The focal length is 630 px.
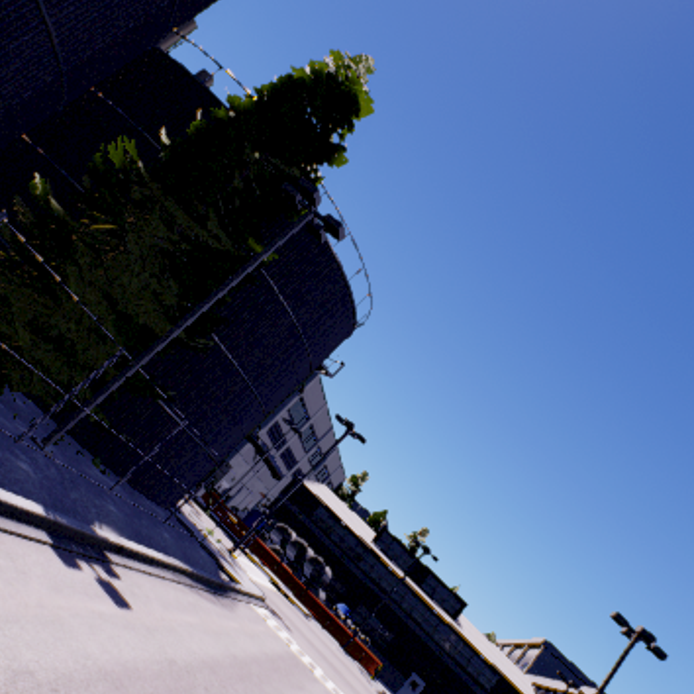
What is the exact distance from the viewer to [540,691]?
207 ft

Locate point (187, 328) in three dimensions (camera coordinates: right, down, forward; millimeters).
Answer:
(-4860, -554, 19321)

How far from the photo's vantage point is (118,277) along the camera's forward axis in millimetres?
18115

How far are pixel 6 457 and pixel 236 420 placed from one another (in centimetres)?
1469

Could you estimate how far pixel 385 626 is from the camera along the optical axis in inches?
2254

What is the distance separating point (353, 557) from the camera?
197ft

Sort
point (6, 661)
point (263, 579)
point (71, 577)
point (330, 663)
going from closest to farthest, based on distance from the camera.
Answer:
point (6, 661) → point (71, 577) → point (330, 663) → point (263, 579)

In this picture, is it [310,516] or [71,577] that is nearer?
[71,577]

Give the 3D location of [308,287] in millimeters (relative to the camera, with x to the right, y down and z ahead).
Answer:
(-1571, -2483, 26317)

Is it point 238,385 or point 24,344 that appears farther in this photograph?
point 238,385

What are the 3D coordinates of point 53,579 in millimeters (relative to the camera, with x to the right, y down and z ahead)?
(-4433, 3531, 9658)

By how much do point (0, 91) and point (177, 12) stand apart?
487cm

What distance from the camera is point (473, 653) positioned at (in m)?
55.9

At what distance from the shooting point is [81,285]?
1774 cm

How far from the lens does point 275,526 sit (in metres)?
56.2

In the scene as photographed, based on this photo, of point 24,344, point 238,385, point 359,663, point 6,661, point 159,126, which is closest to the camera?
point 6,661

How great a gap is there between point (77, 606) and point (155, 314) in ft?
35.1

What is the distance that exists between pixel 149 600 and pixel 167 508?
51.2 feet

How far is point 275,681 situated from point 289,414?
42.3 metres

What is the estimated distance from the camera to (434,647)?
56.2 meters

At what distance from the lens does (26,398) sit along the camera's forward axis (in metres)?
21.0

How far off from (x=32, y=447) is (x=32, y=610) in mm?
7698

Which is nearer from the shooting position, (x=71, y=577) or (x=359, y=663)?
(x=71, y=577)
